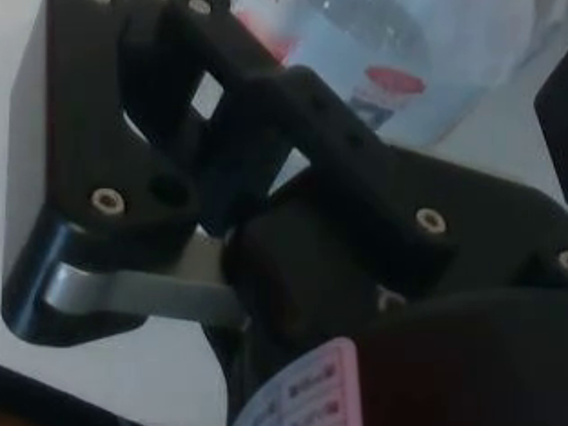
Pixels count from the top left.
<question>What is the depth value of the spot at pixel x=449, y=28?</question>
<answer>Maybe 227 mm.</answer>
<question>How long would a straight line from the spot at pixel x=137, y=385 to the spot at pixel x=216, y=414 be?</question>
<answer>Estimated: 55 mm.</answer>
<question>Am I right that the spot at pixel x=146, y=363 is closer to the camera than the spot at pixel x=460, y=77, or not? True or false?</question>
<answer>False</answer>
